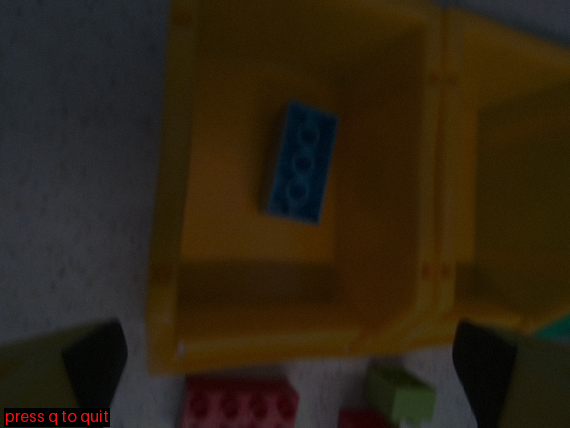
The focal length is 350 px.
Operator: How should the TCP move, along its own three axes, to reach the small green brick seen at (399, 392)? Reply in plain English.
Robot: 6.6 centimetres to the right, 11.6 centimetres down and 6.8 centimetres forward, relative to the hand.
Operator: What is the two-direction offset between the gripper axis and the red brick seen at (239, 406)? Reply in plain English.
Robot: The move is 2.6 centimetres to the left and 10.0 centimetres down.
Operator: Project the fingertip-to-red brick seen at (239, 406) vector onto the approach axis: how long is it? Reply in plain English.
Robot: 4.8 centimetres forward.
